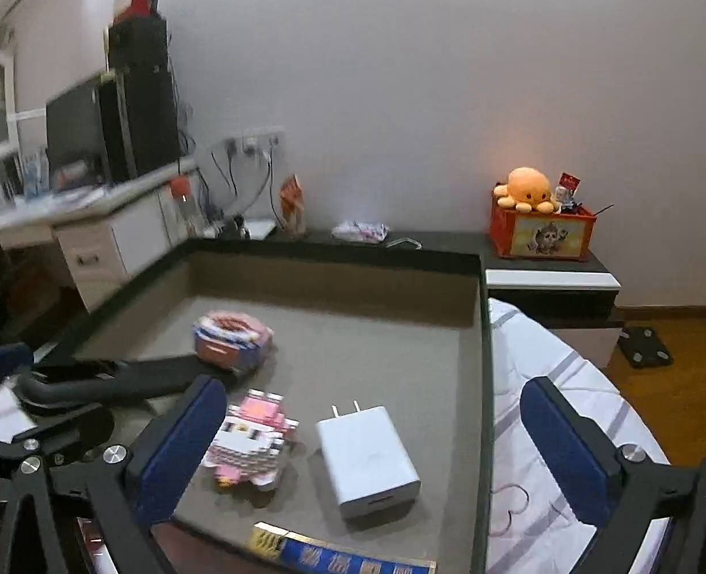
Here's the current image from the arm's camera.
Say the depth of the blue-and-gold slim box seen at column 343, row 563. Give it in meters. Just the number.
0.108
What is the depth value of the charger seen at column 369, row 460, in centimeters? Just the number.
14.9
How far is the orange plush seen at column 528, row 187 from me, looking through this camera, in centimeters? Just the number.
90.8
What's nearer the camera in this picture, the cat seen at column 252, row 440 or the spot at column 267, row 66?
cat seen at column 252, row 440
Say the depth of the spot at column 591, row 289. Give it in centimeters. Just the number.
84.3
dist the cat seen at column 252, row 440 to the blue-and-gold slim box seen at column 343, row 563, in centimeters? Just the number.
7.4
